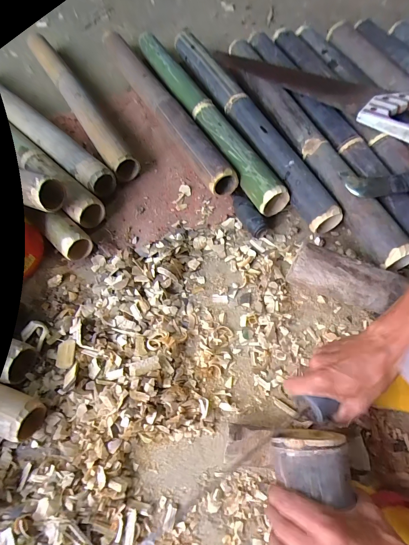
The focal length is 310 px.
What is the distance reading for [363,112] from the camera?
554 mm

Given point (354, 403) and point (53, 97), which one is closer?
point (354, 403)

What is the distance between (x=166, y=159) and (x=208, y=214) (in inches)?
6.67

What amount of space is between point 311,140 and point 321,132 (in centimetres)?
3.5

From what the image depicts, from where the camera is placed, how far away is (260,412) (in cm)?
41.8

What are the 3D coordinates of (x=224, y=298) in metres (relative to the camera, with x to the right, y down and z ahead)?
(0.033, 0.043, 0.499)

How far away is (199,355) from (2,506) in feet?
0.971

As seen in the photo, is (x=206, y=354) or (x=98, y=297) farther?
(x=98, y=297)

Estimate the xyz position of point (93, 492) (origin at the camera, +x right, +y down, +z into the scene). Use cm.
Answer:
(-13.5, 26.9, 37.3)

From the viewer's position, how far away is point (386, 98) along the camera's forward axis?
553mm

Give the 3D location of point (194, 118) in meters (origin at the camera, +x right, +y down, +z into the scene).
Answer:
(-0.020, -0.326, 0.648)

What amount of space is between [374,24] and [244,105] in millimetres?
423

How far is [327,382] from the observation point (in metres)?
0.327

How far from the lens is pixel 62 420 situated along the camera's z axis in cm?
41.5

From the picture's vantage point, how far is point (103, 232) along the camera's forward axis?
56.4 centimetres

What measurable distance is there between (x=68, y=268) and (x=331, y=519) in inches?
19.53

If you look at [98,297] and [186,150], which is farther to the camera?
[186,150]

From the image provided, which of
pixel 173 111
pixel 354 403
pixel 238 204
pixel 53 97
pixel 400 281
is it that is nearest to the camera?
pixel 354 403

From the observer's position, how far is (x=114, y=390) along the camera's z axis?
42.3 centimetres

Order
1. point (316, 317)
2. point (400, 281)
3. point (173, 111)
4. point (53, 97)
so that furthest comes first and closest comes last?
point (53, 97)
point (173, 111)
point (316, 317)
point (400, 281)

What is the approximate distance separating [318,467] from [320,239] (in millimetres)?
349

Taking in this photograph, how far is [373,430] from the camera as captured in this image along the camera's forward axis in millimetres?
393

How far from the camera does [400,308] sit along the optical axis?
32.7 cm
